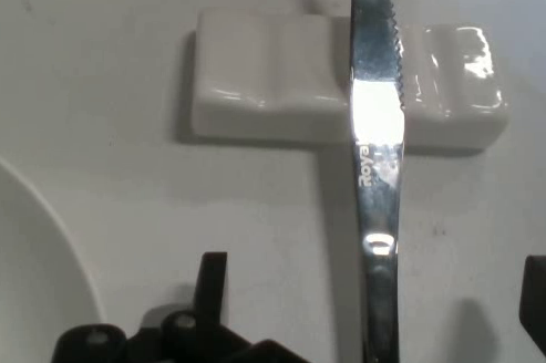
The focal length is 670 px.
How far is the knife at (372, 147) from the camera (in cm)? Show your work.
True size ≈ 1.6 cm
Edge pixels: (355, 148), (404, 146)
Size in pixels = sqrt((404 - 355)^2 + (148 - 146)^2) = 49 px
Depth = focal length * true size / size in pixels = 670 * 1.6 / 49 = 21.9 cm
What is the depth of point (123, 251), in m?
0.21
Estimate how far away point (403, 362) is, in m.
0.20
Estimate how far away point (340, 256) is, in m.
0.21
